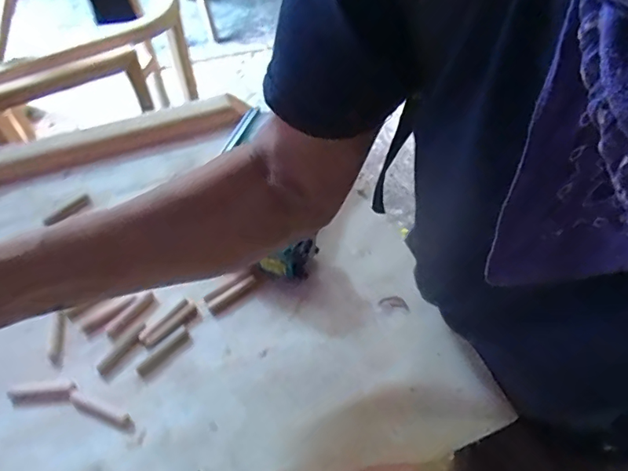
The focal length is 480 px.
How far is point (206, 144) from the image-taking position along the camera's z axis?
636 mm

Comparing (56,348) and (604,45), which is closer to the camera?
(604,45)

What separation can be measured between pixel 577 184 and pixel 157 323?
40.2cm

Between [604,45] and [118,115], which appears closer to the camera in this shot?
[604,45]

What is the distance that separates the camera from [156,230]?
1.137ft

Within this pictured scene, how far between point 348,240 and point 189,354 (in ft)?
0.685

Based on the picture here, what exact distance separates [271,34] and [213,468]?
2.100 metres

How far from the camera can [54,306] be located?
336 millimetres

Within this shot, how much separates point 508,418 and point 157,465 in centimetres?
31.6

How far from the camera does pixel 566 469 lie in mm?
499

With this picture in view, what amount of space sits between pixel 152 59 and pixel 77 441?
56.90 inches

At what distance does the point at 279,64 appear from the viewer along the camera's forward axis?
309 millimetres

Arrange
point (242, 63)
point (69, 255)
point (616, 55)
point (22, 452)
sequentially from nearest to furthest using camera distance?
point (616, 55) → point (69, 255) → point (22, 452) → point (242, 63)

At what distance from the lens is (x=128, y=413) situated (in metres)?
0.432

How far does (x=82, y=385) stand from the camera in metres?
0.445

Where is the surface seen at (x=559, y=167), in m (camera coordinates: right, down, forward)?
(0.105, -0.029, 0.203)

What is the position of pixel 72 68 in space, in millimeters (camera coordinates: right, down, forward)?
(-503, -347, 993)

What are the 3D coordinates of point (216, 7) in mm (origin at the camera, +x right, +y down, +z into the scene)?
(-461, -1076, 2247)

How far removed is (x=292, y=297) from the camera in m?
0.509

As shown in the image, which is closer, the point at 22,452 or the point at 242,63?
the point at 22,452

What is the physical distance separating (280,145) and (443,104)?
0.129 m

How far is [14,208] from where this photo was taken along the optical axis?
575 mm

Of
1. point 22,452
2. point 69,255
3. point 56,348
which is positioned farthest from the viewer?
point 56,348
